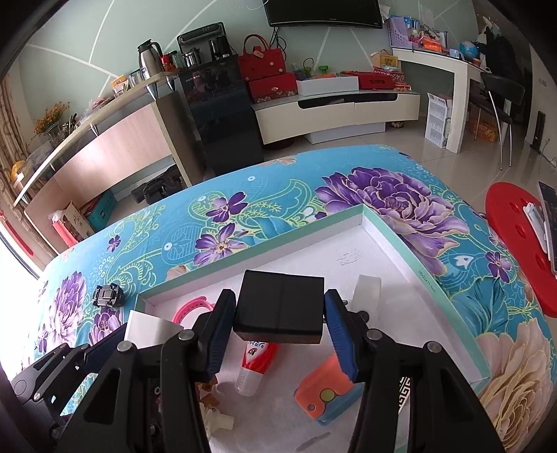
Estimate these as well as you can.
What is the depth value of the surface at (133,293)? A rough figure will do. approx. 25 centimetres
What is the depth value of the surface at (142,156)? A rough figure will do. approx. 116 centimetres
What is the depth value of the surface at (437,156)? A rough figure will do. approx. 107 centimetres
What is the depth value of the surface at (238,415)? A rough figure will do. approx. 13 centimetres
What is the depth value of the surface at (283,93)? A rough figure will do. approx. 114 centimetres
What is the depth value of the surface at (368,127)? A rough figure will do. approx. 130 centimetres
